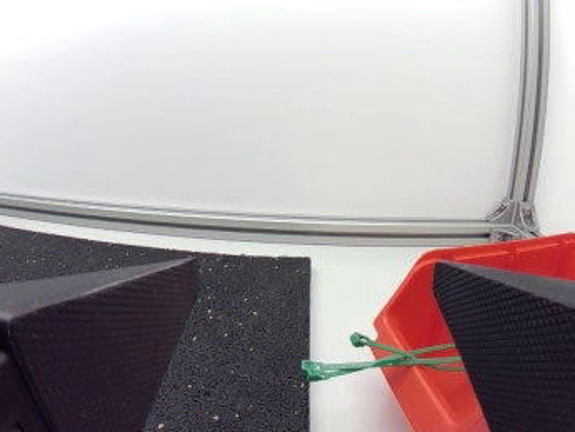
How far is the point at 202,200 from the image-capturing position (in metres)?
0.658

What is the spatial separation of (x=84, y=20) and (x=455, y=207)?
767 mm

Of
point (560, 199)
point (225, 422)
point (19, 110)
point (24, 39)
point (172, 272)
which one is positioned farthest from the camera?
point (19, 110)

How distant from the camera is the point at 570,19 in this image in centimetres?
39.8

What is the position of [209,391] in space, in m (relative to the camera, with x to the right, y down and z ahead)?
(-0.067, 0.146, 0.287)

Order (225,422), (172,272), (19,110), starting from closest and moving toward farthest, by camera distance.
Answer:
(172,272) → (225,422) → (19,110)

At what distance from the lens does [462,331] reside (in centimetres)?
8.6

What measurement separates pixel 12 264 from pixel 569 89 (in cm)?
87.0

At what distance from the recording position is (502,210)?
59.7 centimetres

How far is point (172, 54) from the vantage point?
57.7 cm

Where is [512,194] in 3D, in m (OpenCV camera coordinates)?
(0.396, -0.030, 0.586)

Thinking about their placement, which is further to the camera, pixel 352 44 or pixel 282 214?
pixel 282 214

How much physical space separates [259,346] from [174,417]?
0.117 m

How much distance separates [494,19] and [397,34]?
183mm

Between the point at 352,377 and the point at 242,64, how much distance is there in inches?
19.17

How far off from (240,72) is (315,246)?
307mm

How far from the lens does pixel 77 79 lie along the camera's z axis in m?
0.601

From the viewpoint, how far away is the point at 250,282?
1.533 ft

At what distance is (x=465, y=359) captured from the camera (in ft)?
0.273

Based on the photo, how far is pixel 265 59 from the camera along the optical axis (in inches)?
22.53

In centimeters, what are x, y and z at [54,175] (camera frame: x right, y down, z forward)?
(-47.9, -6.7, 66.7)

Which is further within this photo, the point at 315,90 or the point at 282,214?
the point at 282,214

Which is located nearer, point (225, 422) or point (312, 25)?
point (225, 422)
